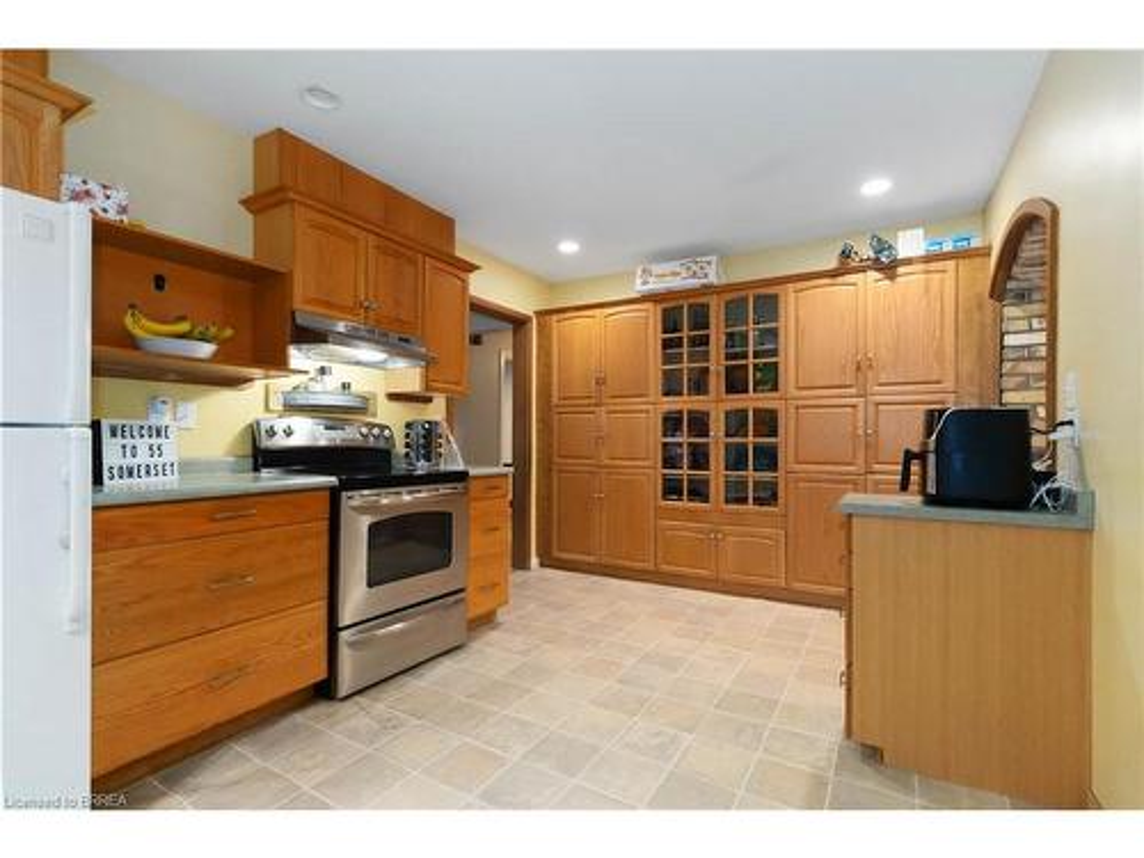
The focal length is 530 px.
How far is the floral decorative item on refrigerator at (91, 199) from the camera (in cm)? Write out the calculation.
Edge pixels: (60, 187), (129, 208)
Physical size ≈ 24.7 cm
Size in pixels = √((129 − 60)² + (208 − 187)²) = 72 px
Depth = focal length × physical size / size in pixels = 530 × 24.7 / 72 = 181.8 cm
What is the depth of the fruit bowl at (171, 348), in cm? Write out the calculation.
Edge pixels: (135, 342), (218, 349)
Physical size ≈ 30.0 cm
Size in pixels = √((218 − 135)² + (349 − 342)²) = 83 px
Depth = focal length × physical size / size in pixels = 530 × 30.0 / 83 = 191.6 cm
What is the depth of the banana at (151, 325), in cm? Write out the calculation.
Edge pixels: (124, 317), (190, 332)
Physical size ≈ 24.7 cm
Size in pixels = √((190 − 124)² + (332 − 317)²) = 68 px
Depth = focal length × physical size / size in pixels = 530 × 24.7 / 68 = 192.5 cm
